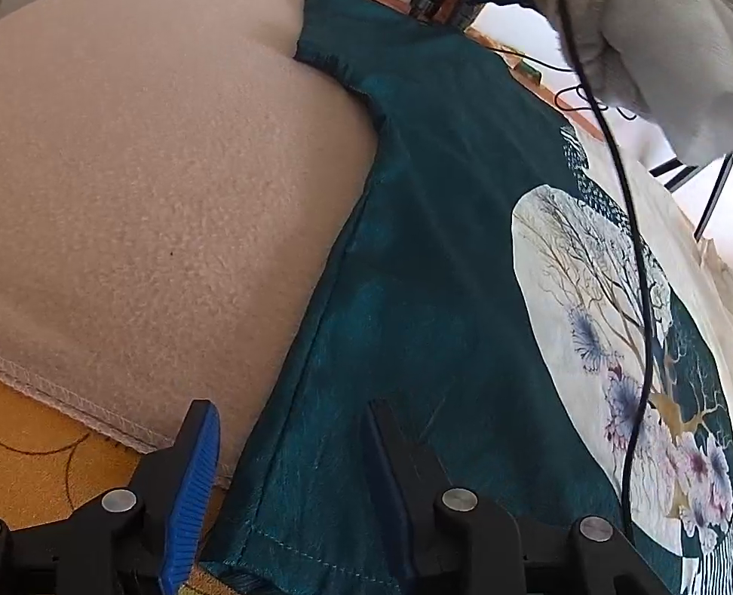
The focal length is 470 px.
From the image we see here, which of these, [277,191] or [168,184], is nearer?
[168,184]

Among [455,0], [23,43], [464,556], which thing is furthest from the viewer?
[455,0]

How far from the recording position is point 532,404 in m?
0.173

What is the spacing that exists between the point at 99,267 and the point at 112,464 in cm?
6.4

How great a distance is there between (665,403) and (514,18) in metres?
0.509

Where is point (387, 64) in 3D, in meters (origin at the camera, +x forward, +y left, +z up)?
(0.300, -0.019, 0.164)

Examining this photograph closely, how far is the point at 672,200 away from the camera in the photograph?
20.73 inches

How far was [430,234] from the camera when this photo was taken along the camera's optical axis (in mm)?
199

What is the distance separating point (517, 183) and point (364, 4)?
24.3 centimetres

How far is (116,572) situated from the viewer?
0.054 metres

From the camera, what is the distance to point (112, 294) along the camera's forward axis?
0.415ft

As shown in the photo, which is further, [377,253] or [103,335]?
[377,253]

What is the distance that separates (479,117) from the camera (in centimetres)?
32.4

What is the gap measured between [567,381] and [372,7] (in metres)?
0.375

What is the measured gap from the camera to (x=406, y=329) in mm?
163

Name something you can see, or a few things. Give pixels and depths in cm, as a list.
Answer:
- teal shirt [423,245]: 19.3 cm
- pink fleece [91,185]: 14.4 cm

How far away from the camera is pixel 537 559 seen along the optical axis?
0.066 metres

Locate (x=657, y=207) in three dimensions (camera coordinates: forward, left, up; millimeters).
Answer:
(505, -381, 112)
